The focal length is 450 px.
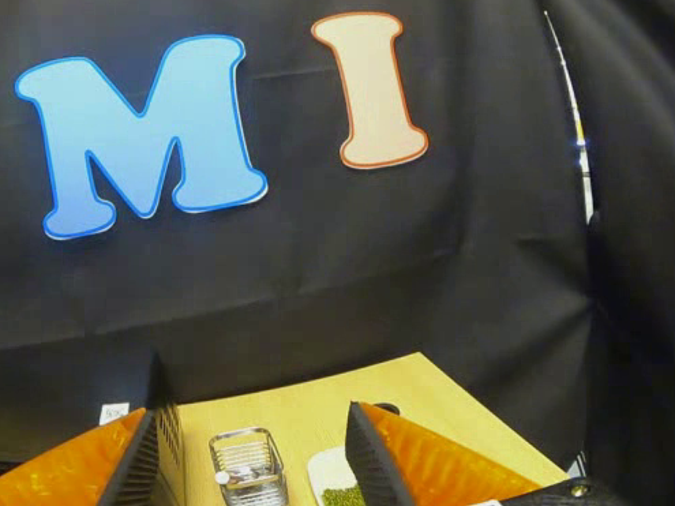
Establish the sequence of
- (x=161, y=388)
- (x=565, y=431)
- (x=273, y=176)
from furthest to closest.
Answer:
(x=565, y=431)
(x=273, y=176)
(x=161, y=388)

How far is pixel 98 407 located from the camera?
403 millimetres

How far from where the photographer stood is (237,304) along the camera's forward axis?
66.4 cm

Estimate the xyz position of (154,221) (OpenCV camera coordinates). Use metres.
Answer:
(-0.263, -0.051, 0.591)

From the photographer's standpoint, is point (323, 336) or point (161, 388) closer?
point (161, 388)

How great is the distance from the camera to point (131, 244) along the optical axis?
586 millimetres

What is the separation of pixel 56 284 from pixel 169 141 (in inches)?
11.79

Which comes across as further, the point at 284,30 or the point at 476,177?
the point at 476,177

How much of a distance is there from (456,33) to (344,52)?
0.740ft

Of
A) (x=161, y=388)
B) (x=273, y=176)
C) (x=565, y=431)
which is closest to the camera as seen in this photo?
(x=161, y=388)

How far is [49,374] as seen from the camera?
0.463 meters

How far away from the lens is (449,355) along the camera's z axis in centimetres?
81.1

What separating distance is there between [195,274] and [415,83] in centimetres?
50.6

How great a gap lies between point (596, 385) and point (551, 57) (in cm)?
72.1

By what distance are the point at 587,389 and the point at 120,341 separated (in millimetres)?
922

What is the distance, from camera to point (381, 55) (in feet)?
2.147

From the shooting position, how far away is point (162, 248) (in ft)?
1.986

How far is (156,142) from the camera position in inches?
22.32

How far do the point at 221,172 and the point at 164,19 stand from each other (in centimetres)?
28.4

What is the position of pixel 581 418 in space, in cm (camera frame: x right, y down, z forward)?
(57.4, 41.6, 81.7)

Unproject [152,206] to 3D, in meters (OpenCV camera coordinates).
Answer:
(-0.265, -0.075, 0.585)

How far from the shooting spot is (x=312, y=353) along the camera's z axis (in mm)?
728

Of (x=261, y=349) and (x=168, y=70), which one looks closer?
(x=168, y=70)
